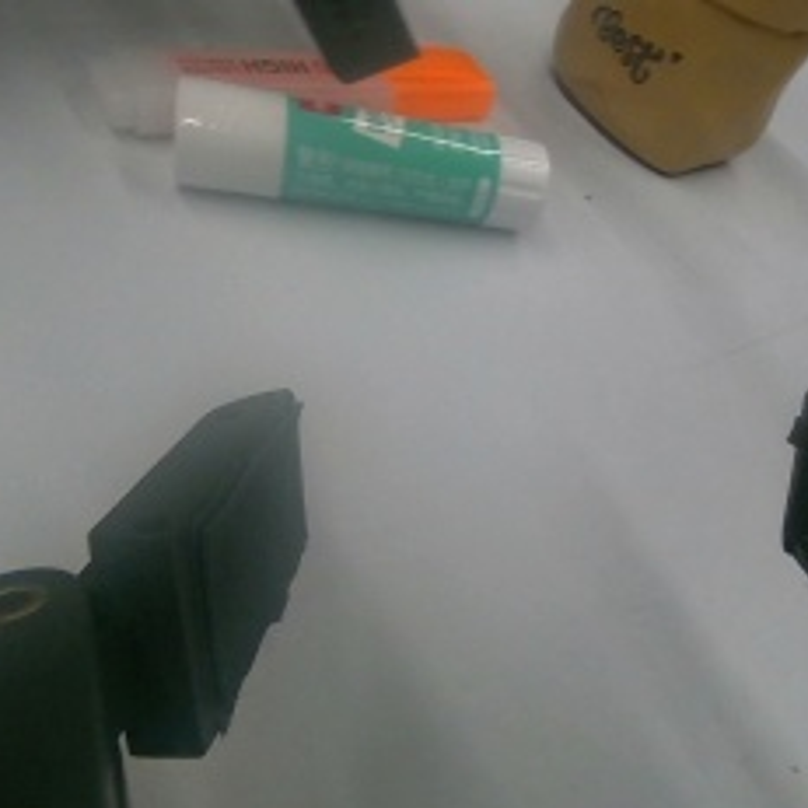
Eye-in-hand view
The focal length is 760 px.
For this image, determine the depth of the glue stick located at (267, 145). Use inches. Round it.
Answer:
7 inches
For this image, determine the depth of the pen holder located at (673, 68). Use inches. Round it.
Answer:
10 inches
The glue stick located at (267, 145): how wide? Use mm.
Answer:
25 millimeters
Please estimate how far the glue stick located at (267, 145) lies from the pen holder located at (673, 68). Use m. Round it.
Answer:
0.14 meters
